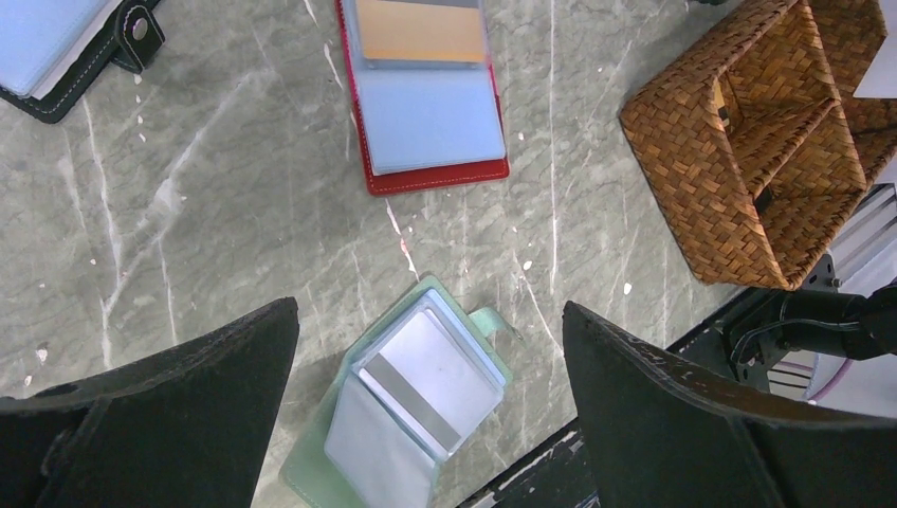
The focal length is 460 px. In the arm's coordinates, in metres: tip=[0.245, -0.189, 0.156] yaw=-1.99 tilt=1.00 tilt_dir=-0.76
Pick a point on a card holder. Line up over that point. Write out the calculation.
Card holder: at (126, 42)
Going straight down, the gripper lands at: (330, 290)
Offset right in the picture ≈ -0.101 m
Offset up in the picture ≈ 0.111 m
Picture right, in the arm's axes = (cos(yaw), sin(yaw)) = (cos(-1.99), sin(-1.99)) = (-0.407, -0.913)
Picture up, in the arm's axes = (-sin(yaw), cos(yaw)) = (0.913, -0.407)
Move = offset right * picture right + offset up * picture up = -0.101 * (-0.407, -0.913) + 0.111 * (0.913, -0.407) = (0.142, 0.047) m
New position = tip + move = (0.245, -0.189) + (0.142, 0.047) = (0.387, -0.142) m
Distance to move = sqrt(0.142^2 + 0.047^2) = 0.150 m
Already lined up (within 0.02 m)? 0.150 >= 0.02, so no
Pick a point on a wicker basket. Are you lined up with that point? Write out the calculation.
Wicker basket: at (757, 180)
Going straight down, the gripper lands at: (330, 290)
Offset right in the picture ≈ 0.305 m
Offset up in the picture ≈ 0.084 m
Picture right, in the arm's axes = (cos(yaw), sin(yaw)) = (cos(-1.99), sin(-1.99)) = (-0.407, -0.913)
Picture up, in the arm's axes = (-sin(yaw), cos(yaw)) = (0.913, -0.407)
Move = offset right * picture right + offset up * picture up = 0.305 * (-0.407, -0.913) + 0.084 * (0.913, -0.407) = (-0.047, -0.313) m
New position = tip + move = (0.245, -0.189) + (-0.047, -0.313) = (0.198, -0.502) m
Distance to move = sqrt((-0.047)^2 + (-0.313)^2) = 0.317 m
Lined up (within 0.02 m)? 0.317 >= 0.02, so no
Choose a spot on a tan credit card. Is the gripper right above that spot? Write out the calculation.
Tan credit card: at (431, 31)
Going straight down, the gripper lands at: (330, 290)
Offset right in the picture ≈ 0.056 m
Offset up in the picture ≈ 0.166 m
Picture right, in the arm's axes = (cos(yaw), sin(yaw)) = (cos(-1.99), sin(-1.99)) = (-0.407, -0.913)
Picture up, in the arm's axes = (-sin(yaw), cos(yaw)) = (0.913, -0.407)
Move = offset right * picture right + offset up * picture up = 0.056 * (-0.407, -0.913) + 0.166 * (0.913, -0.407) = (0.129, -0.119) m
New position = tip + move = (0.245, -0.189) + (0.129, -0.119) = (0.374, -0.308) m
Distance to move = sqrt(0.129^2 + (-0.119)^2) = 0.176 m
Lined up (within 0.02 m)? 0.176 >= 0.02, so no
